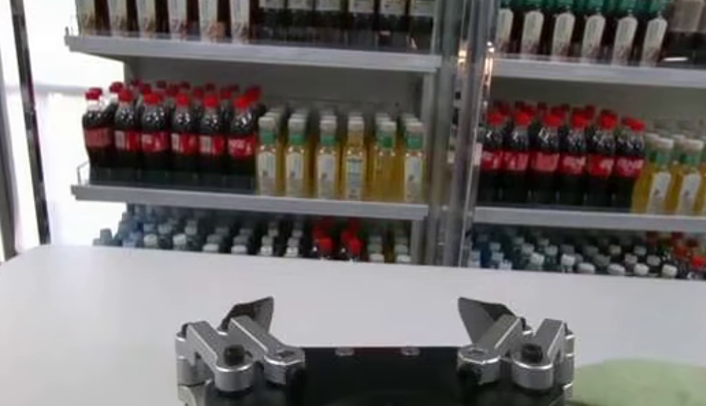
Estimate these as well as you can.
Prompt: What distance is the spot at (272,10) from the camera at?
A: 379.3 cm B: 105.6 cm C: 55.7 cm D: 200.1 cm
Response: B

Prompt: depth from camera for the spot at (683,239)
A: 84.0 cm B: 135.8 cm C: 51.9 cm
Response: B

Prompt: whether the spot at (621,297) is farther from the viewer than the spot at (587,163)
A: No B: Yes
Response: A

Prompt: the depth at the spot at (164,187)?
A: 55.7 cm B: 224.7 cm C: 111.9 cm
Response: C

